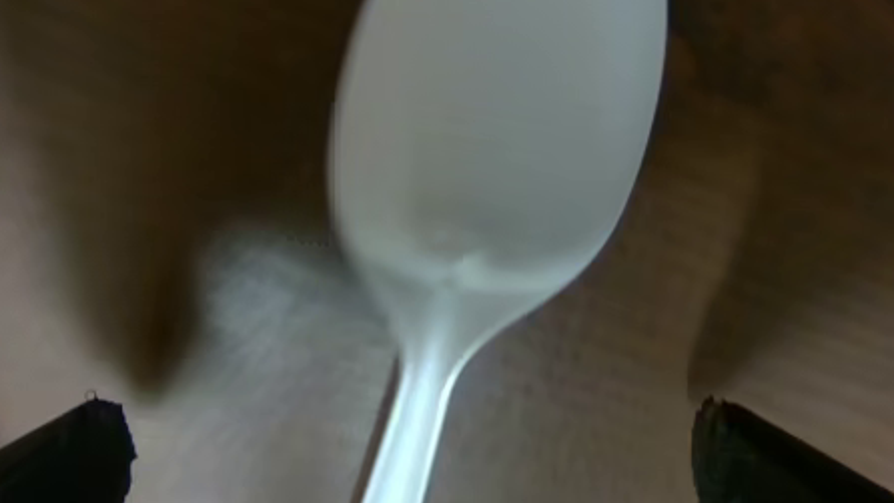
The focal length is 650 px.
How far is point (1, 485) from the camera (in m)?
0.069
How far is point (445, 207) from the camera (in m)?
0.088
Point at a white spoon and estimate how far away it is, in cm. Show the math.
Location: (500, 97)
Endpoints: (331, 172), (609, 232)
Size in pixels = √((609 − 331)² + (232 − 172)²) = 284 px
Actual size ≈ 3.8 cm
Distance from the camera = focal length × actual size ÷ size in pixels = 650 × 3.8 ÷ 284 = 8.7 cm
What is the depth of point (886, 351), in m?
0.098
